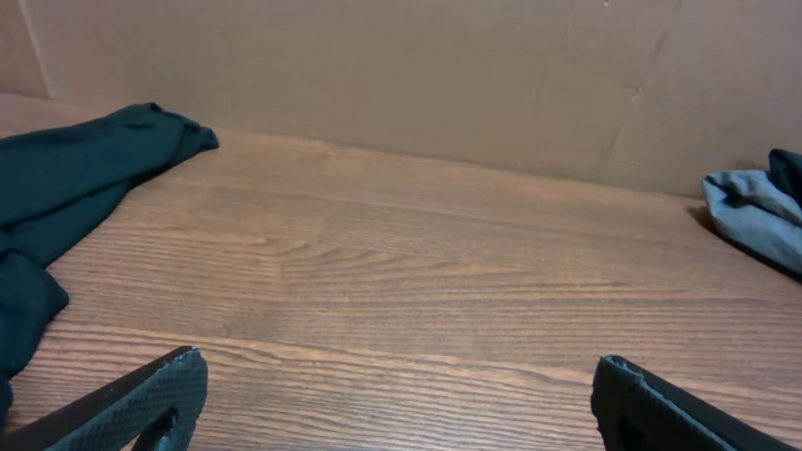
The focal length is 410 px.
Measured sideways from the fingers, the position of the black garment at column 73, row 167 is 31 cm left.
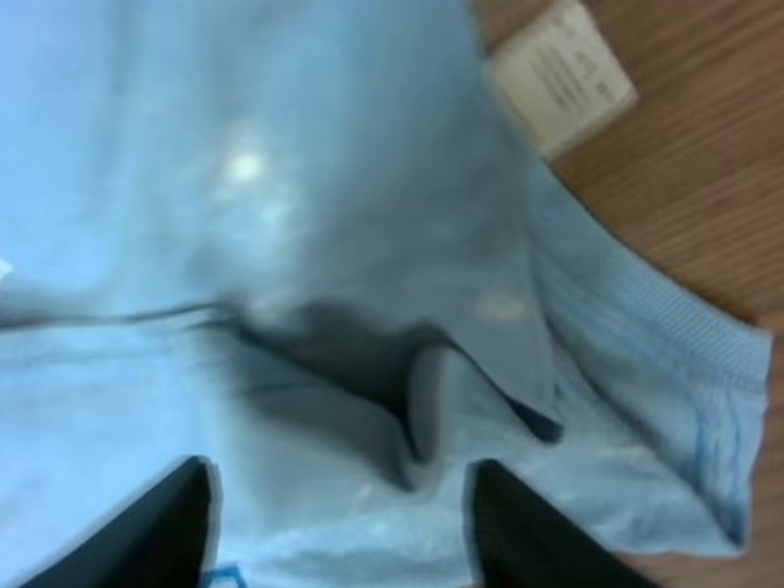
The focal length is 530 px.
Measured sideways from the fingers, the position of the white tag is 5 cm right.
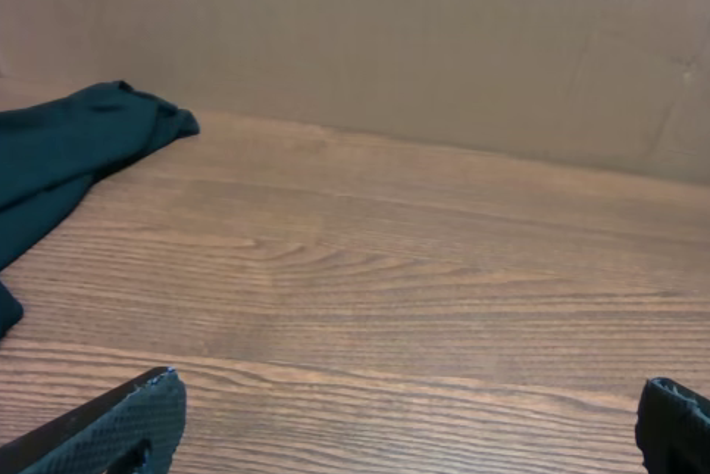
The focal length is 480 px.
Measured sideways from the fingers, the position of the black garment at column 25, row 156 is 31 cm left.
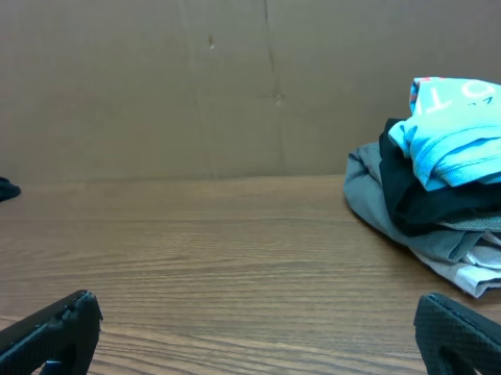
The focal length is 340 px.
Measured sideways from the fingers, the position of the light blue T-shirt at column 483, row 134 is 21 cm right.
